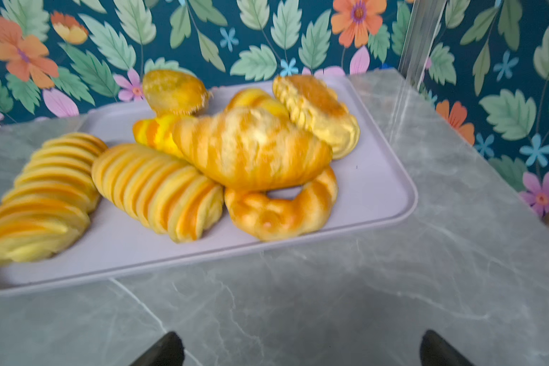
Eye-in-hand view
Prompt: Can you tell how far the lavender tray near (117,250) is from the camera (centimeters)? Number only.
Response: 21.3

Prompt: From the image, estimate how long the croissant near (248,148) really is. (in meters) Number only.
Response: 0.137

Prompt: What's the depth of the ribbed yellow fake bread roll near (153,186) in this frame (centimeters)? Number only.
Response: 20.5

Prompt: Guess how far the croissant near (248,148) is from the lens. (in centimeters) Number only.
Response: 18.7

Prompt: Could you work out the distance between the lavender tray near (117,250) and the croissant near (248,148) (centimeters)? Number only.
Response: 14.8

